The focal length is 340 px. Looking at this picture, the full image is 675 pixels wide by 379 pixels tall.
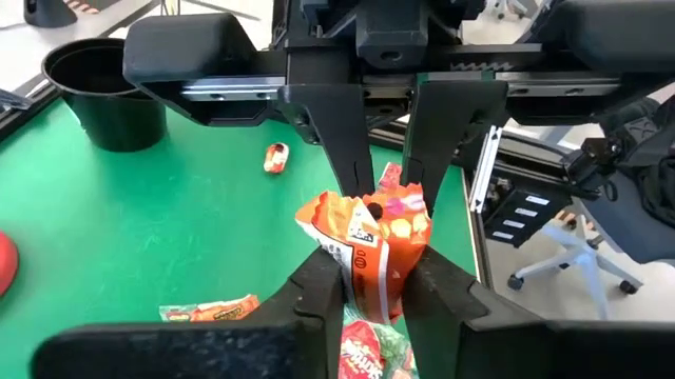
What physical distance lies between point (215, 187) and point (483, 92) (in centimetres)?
46.8

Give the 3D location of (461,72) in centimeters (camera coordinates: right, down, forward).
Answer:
(4.2, -4.2, 11.9)

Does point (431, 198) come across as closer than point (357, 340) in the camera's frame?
Yes

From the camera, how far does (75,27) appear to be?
2.157m

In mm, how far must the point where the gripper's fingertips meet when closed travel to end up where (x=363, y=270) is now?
24

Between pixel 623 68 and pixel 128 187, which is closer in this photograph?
pixel 623 68

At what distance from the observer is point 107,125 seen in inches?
18.34

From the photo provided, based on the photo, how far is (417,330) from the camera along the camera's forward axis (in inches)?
3.14

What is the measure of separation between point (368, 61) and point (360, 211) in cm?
5.9

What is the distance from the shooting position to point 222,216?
1.592 ft

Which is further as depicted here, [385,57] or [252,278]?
[252,278]

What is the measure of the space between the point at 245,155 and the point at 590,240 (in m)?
1.776

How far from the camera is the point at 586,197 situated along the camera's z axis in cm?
67.3

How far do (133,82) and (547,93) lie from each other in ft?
0.512

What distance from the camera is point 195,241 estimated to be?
1.477ft

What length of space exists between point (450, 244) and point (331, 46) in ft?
1.552

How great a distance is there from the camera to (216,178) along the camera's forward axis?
528mm

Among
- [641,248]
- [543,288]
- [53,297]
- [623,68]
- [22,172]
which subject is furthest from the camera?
[543,288]

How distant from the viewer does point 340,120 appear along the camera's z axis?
120 millimetres

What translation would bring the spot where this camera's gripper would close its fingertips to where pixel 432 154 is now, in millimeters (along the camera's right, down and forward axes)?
(23, -33, 14)

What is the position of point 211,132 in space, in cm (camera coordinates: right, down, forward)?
(-22.4, -10.5, 59.1)

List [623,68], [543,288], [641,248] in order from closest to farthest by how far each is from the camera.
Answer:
[623,68]
[641,248]
[543,288]

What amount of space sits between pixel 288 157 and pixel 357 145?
1.563 feet

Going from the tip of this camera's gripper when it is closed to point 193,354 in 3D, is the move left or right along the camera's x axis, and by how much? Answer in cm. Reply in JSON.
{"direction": "left", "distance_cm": 2.6}

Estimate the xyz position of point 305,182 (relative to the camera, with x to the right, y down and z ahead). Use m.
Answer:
(-0.058, -0.016, 0.561)

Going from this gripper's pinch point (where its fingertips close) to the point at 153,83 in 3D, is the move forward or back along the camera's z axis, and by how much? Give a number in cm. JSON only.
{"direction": "forward", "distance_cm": 1.9}

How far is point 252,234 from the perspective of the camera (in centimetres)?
47.7
